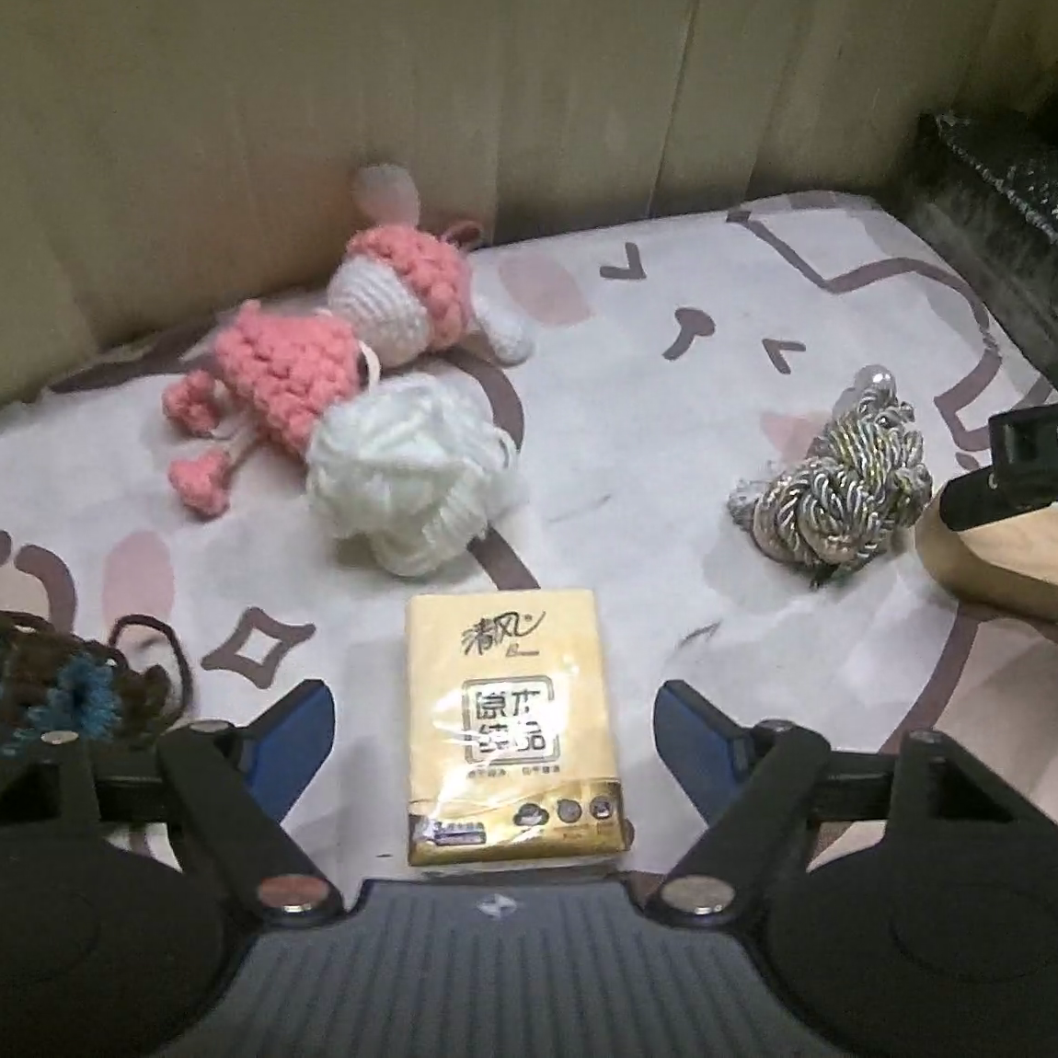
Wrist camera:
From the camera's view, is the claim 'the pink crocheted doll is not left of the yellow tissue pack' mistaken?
Yes.
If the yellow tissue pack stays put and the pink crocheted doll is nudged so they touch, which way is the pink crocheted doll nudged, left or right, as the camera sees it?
Right.
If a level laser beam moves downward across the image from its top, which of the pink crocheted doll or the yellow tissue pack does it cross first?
The pink crocheted doll.
